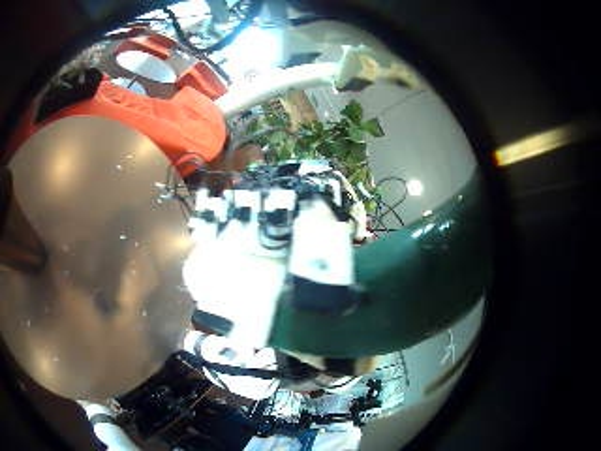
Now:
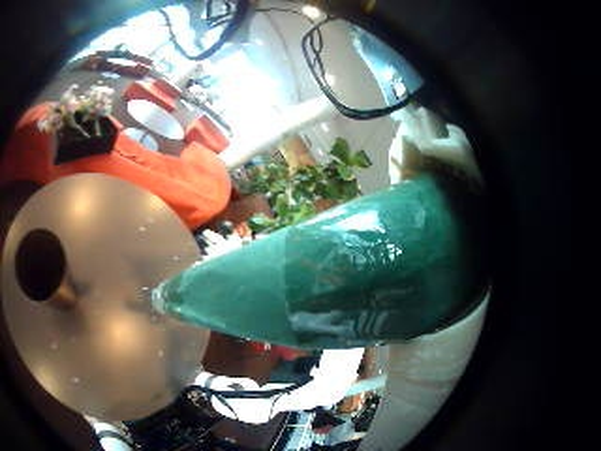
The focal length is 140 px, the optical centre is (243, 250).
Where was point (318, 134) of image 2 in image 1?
[326, 94]
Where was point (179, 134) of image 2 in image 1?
[171, 78]
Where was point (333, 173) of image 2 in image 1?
[341, 133]
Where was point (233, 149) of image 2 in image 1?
[231, 98]
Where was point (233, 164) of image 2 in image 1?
[229, 112]
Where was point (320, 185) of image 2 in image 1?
[325, 143]
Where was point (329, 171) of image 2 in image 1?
[337, 131]
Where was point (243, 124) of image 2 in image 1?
[244, 74]
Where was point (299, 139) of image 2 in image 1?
[304, 96]
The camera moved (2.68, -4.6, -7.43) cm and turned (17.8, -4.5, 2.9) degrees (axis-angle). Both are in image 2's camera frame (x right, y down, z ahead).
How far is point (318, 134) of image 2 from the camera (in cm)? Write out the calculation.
Match in image 1: (326, 94)
Lens distortion: too large to triangulate
Depth ≈ 378.8 cm
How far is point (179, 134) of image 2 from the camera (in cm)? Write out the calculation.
Match in image 1: (171, 78)
Lens distortion: too large to triangulate
Depth ≈ 144.3 cm
